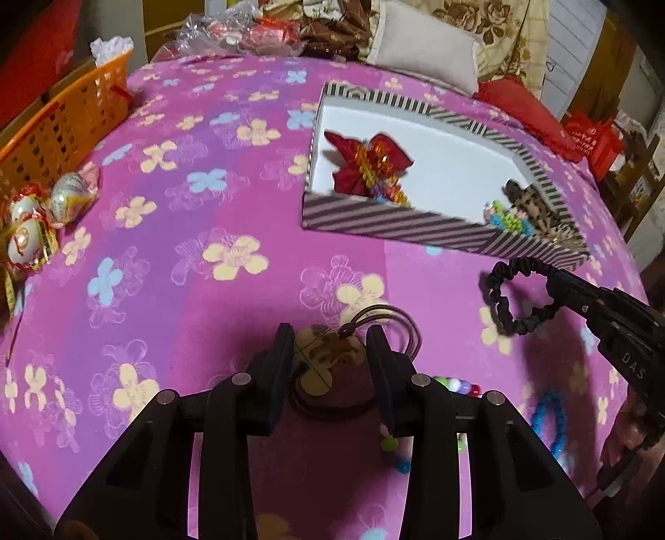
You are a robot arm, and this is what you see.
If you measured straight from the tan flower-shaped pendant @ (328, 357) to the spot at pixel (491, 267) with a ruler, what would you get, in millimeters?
approximately 161 mm
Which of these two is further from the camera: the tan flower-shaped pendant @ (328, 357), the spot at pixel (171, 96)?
the spot at pixel (171, 96)
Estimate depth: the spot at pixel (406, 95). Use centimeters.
approximately 38.2 cm
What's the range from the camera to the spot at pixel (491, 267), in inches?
approximately 7.5 in
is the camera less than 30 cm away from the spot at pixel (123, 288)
yes
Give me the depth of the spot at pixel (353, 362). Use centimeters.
approximately 13.9 cm
